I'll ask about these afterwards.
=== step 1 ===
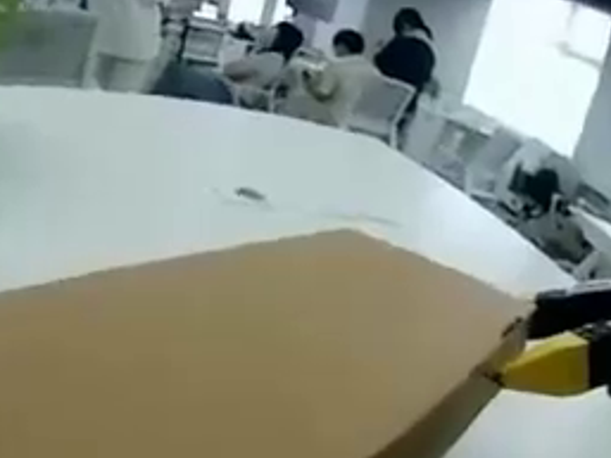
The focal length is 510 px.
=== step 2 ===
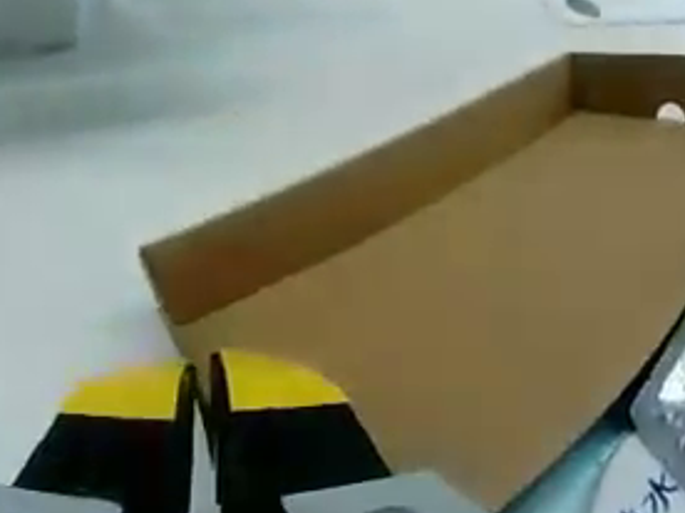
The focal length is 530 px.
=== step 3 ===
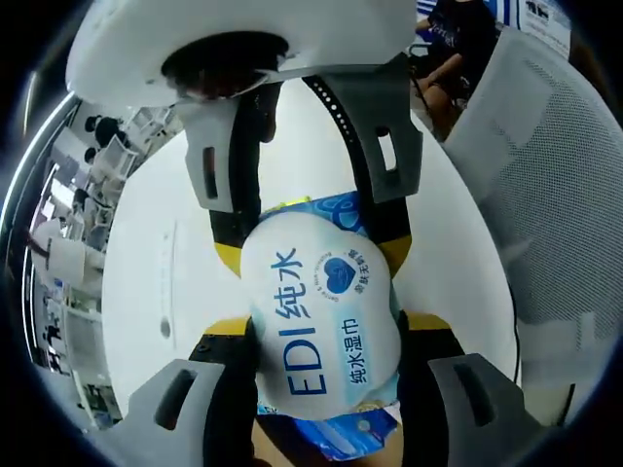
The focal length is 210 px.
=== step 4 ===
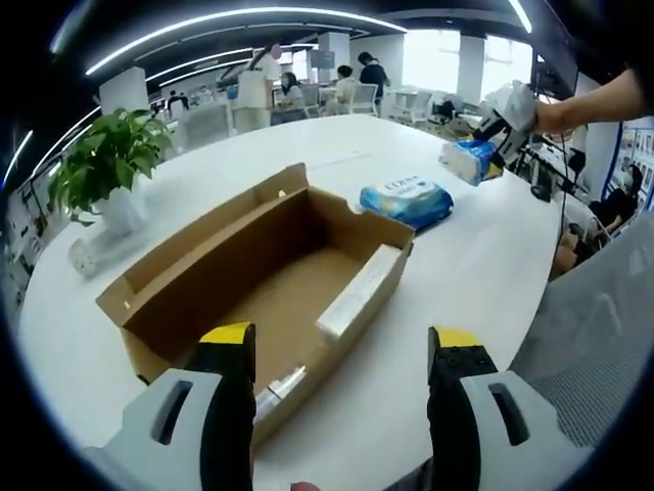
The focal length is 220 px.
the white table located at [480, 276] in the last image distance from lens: 0.271 metres.
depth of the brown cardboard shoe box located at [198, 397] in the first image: 0.140 metres.
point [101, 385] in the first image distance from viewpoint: 0.134 metres.
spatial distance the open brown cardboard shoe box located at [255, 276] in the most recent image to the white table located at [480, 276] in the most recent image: 0.321 metres.
